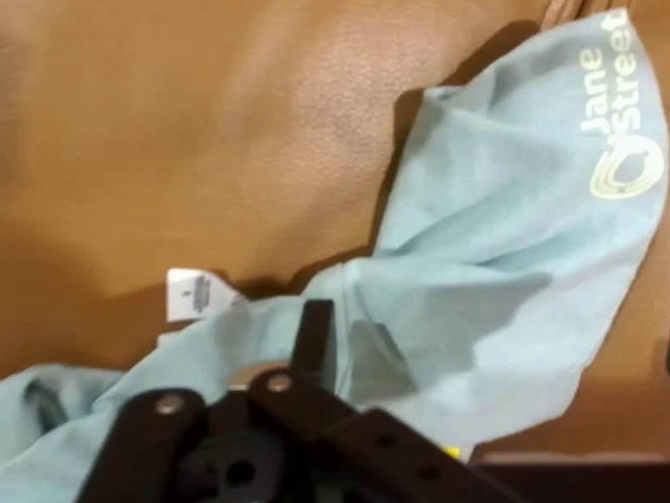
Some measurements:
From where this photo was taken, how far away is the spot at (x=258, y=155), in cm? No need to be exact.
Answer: The spot at (x=258, y=155) sits about 20 cm away.
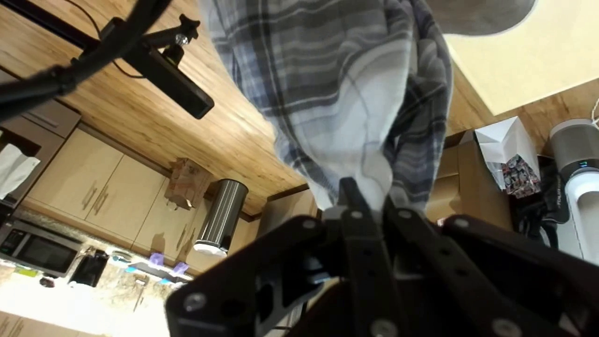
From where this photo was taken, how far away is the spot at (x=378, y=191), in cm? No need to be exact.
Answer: The spot at (x=378, y=191) sits about 15 cm away.
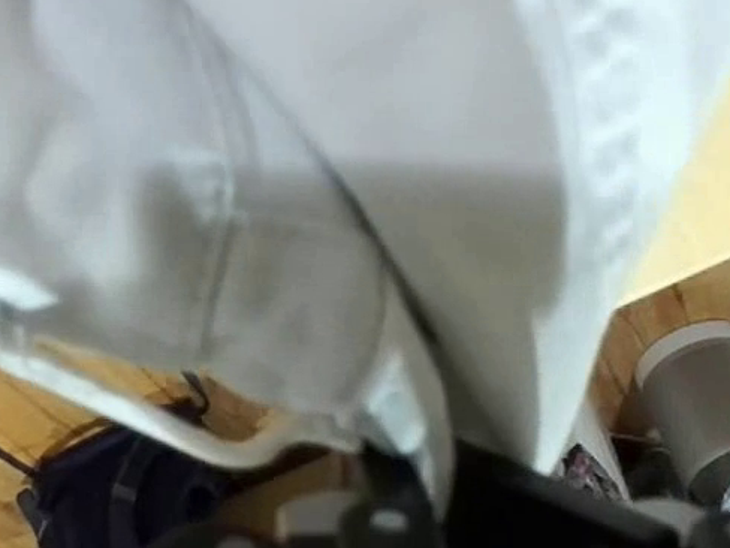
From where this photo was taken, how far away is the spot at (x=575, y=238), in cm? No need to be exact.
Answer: The spot at (x=575, y=238) sits about 14 cm away.
